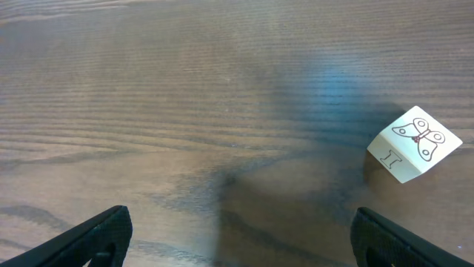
How far should I advance the hand so its fingertips are level with the butterfly block at (415, 144) (cm)?
4.6 cm

Tell me the horizontal and vertical moves to align the end effector with the butterfly block at (415, 144). Report lengths in cm.
9.9 cm right and 0.8 cm up

